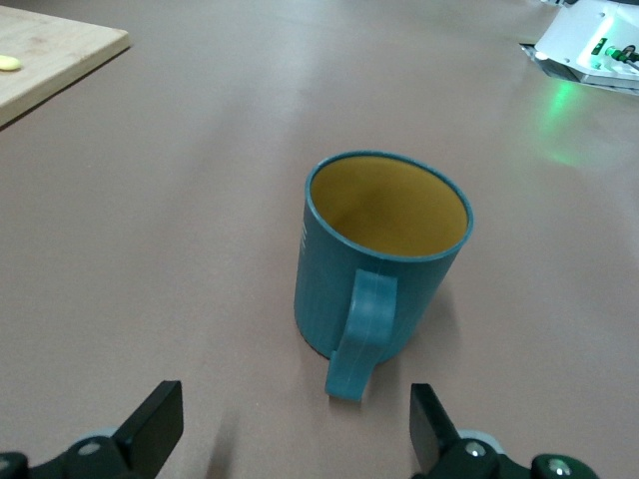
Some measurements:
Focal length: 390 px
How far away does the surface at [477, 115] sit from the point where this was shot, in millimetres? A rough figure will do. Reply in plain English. From where the picture was taken, the surface at [477, 115] is about 498 mm away.
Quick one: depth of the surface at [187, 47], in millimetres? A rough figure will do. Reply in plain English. Judging by eye, the surface at [187, 47] is 525 mm from the camera.
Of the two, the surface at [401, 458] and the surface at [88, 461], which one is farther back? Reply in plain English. Comparing how far the surface at [401, 458] and the surface at [88, 461] are from the camera, the farther is the surface at [401, 458].
